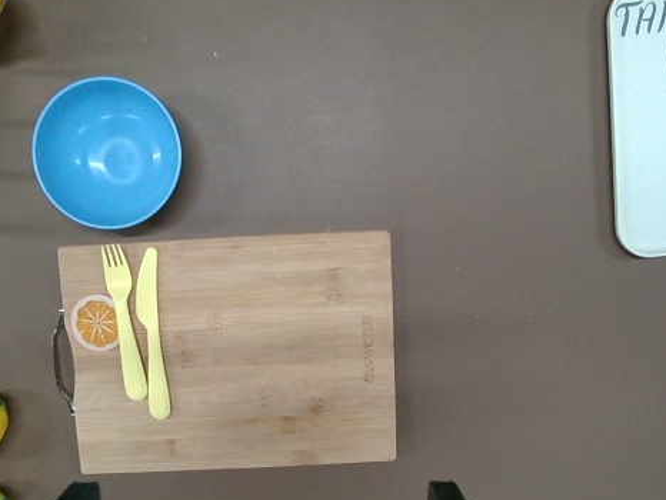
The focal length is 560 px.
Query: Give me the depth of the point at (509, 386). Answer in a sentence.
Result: The camera sees the point at (509, 386) at a depth of 22.8 inches.
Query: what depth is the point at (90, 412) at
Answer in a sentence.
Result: The point at (90, 412) is at a depth of 21.3 inches.
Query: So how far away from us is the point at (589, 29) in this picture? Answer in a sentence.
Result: In camera coordinates, the point at (589, 29) has a depth of 22.2 inches.
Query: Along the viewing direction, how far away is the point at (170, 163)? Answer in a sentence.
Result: The camera is separated from the point at (170, 163) by 20.4 inches.
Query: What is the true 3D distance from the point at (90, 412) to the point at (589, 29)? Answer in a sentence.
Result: The point at (90, 412) and the point at (589, 29) are 24.6 inches apart.
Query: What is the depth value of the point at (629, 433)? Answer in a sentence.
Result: The camera's distance to the point at (629, 433) comes out to 23.2 inches.
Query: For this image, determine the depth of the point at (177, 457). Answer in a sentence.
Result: The camera's distance to the point at (177, 457) comes out to 21.6 inches.
